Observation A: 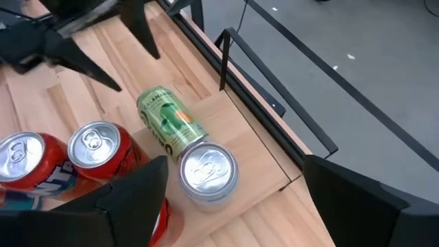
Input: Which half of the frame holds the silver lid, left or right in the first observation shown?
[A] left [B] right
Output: [A] left
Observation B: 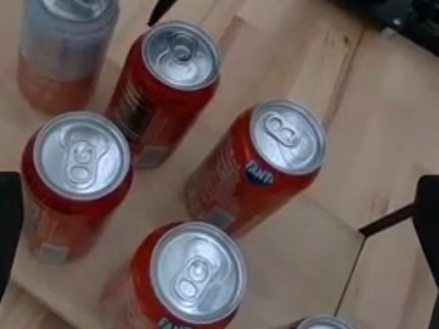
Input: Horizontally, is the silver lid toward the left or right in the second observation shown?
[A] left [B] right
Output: [A] left
